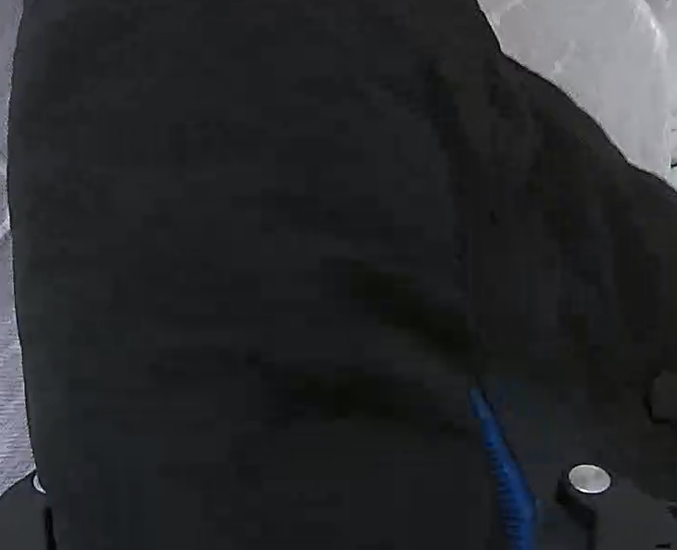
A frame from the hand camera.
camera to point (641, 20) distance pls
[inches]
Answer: Roughly 34.8 inches.
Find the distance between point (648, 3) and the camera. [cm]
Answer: Roughly 112.1 centimetres.
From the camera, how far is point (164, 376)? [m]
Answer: Roughly 0.082 metres.
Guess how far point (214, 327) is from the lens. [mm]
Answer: Roughly 84 millimetres.
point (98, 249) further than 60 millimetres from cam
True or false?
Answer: True.
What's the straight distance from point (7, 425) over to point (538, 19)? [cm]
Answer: Roughly 52.7 centimetres.
